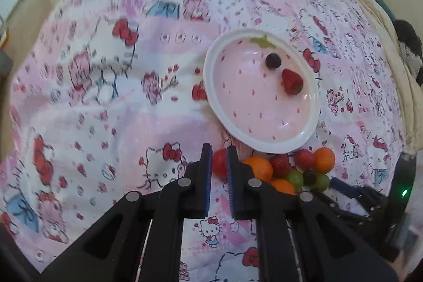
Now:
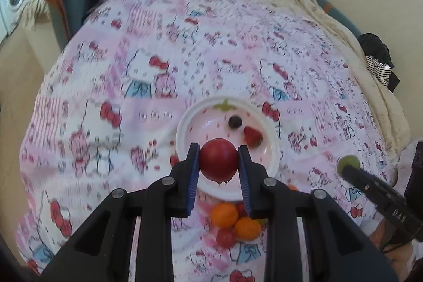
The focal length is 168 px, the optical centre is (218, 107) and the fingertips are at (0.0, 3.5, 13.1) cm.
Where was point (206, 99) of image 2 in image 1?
[243, 30]
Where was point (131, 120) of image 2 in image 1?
[150, 40]
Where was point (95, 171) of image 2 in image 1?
[94, 98]
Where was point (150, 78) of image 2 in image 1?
[179, 0]
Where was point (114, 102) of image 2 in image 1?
[132, 19]
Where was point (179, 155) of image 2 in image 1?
[206, 86]
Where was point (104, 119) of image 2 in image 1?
[116, 37]
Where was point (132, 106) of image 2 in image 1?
[153, 25]
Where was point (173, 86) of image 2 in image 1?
[206, 11]
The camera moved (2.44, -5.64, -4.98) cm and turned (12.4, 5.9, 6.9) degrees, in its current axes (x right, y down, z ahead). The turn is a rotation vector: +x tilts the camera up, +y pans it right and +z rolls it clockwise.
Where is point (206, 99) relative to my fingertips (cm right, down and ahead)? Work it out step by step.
In image 1: (243, 30)
Lens distortion: too large to triangulate
Depth ~ 32.1 cm
Right of the camera ~ -2.2 cm
Down from the camera ~ -1.4 cm
From the fingertips = (right, down, depth) - fingertips = (-2.2, -1.4, 32.1) - (0.0, 3.5, 13.1) = (-2.2, -4.9, 19.0) cm
Between the fingers? no
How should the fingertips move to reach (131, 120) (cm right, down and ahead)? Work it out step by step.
In image 1: (150, 40)
Lens distortion: too large to triangulate
Depth ~ 25.6 cm
Right of the camera ~ -14.6 cm
Down from the camera ~ 2.2 cm
From the fingertips = (right, down, depth) - fingertips = (-14.6, 2.2, 25.6) - (0.0, 3.5, 13.1) = (-14.6, -1.3, 12.5) cm
Between the fingers? no
